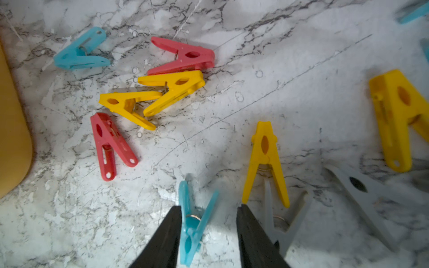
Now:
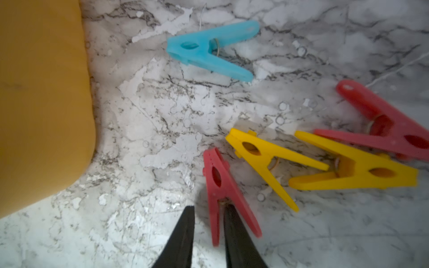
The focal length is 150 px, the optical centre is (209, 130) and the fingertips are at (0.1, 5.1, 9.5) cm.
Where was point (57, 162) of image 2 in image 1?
out of view
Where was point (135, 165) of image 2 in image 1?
[61, 150]
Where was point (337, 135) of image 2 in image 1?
[155, 71]
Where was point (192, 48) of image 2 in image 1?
[67, 56]
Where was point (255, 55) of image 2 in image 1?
[111, 47]
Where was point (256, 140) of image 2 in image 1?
[114, 95]
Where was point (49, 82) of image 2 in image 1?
out of view
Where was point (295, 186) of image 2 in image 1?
[145, 113]
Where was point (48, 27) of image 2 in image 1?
out of view
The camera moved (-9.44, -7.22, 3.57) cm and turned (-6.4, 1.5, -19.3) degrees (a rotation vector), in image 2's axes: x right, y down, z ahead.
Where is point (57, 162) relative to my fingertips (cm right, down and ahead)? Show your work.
In image 1: out of view, so can't triangulate
Estimated depth ~ 8.2 cm
Right of the camera = (x - centre x) * depth / focal length = (57 - 209) * 8.2 / 150 = -8.3 cm
Down from the camera = (y - centre y) * depth / focal length = (162 - 130) * 8.2 / 150 = 1.7 cm
From the fingertips = (right, down, depth) - fingertips = (-8.3, 1.7, 8.2) - (0.1, 5.1, 9.5) = (-8.4, -3.4, -1.3) cm
Between the fingers? no
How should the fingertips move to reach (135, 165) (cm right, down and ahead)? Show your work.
In image 1: (61, 150)
Lens distortion: small
With the camera's turn undone = (61, 150) rotated by (6.4, -1.5, 19.3) degrees = (56, 81)
Disparity in y = 81 - 165 = -84 px
Pixels from centre = 81 - 130 = -49 px
Depth = (focal length * move down - pixels from centre * move ahead) / disparity = (150 * (-7.22) - (-49) * 3.57) / (-84) = (-1083 - (-174.93)) / (-84) = -908.07 / (-84) = 10.8 cm
Right of the camera ~ -5.3 cm
Down from the camera ~ 2.3 cm
From the fingertips = (right, down, depth) - fingertips = (-5.3, 2.3, 10.8) - (0.1, 5.1, 9.5) = (-5.4, -2.8, 1.3) cm
Between the fingers? no
